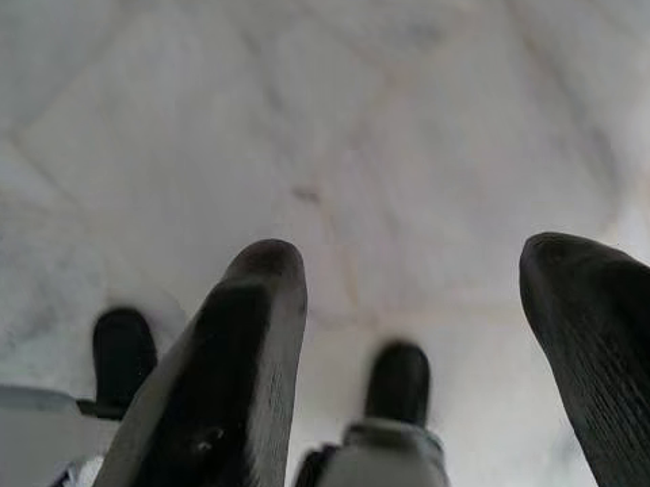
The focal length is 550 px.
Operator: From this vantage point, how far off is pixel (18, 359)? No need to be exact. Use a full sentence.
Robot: Measured from the camera, pixel (18, 359) is 711 mm away.
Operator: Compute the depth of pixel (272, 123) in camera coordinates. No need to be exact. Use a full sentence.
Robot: From the viewpoint of this photo, pixel (272, 123) is 708 mm away.
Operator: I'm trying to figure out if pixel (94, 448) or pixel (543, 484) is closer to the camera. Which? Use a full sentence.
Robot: From the camera's viewpoint, the closer of pixel (94, 448) and pixel (543, 484) is pixel (94, 448).
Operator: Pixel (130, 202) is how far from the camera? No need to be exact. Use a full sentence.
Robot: From the viewpoint of this photo, pixel (130, 202) is 717 mm away.
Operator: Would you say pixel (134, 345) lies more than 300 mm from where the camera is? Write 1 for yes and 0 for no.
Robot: 1
